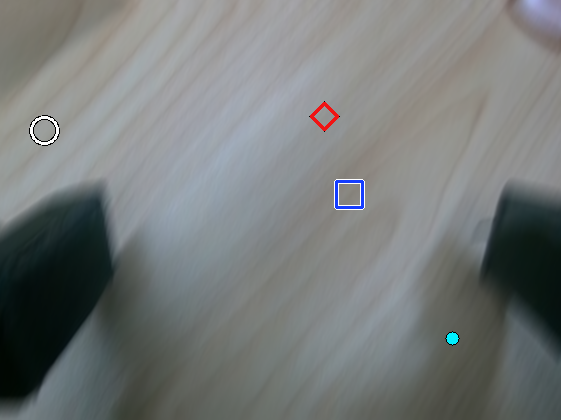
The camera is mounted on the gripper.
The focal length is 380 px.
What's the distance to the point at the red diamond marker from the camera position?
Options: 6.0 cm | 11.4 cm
11.4 cm
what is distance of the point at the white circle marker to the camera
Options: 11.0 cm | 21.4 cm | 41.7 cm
11.0 cm
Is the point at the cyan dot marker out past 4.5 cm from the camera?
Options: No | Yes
Yes
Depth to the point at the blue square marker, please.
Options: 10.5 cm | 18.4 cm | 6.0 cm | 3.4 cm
10.5 cm
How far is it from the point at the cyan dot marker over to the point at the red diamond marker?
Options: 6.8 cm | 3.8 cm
6.8 cm
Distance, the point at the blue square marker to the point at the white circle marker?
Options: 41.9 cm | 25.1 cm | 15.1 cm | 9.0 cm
9.0 cm
